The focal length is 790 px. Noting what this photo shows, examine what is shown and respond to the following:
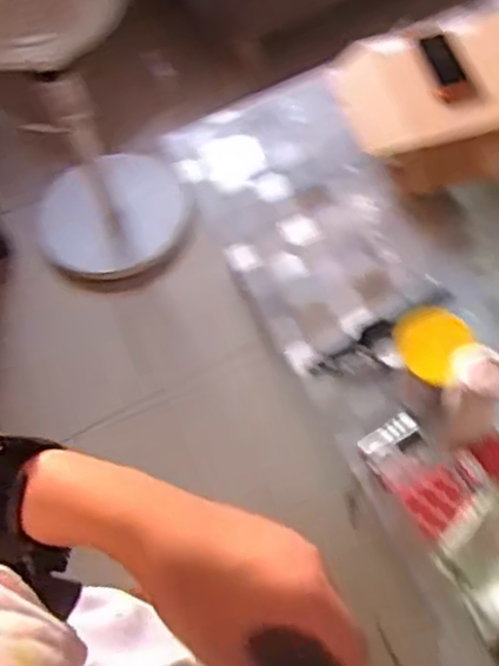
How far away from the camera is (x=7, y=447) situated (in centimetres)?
42.1

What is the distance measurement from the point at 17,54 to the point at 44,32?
0.260 ft

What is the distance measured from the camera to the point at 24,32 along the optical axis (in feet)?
3.859

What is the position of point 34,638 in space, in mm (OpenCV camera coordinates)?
(-85, 122, 348)

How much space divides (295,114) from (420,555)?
2.352ft

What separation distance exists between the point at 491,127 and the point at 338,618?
1.006 metres

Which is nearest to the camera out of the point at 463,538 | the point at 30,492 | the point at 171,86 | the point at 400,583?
the point at 30,492

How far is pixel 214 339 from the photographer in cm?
150.8

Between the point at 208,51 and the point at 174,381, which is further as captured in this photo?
the point at 208,51

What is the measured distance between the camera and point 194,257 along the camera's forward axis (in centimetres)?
154.7

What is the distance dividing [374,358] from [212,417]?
1.607 ft

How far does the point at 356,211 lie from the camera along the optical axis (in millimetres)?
1239

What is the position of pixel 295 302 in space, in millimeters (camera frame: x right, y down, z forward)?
(71, -46, 1195)

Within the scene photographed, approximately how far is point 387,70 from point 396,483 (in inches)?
26.90

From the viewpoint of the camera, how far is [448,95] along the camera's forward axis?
1223 mm

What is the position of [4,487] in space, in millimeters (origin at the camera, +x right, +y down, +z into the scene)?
(-120, 75, 419)

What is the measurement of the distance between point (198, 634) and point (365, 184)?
940mm

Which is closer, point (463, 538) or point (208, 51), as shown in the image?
point (463, 538)

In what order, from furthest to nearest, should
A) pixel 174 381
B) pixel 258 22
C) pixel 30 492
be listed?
1. pixel 258 22
2. pixel 174 381
3. pixel 30 492

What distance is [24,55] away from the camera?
1.241 meters

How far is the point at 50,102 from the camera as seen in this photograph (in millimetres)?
1342

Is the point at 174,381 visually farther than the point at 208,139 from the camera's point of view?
Yes

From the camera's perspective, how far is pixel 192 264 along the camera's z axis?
5.085 ft
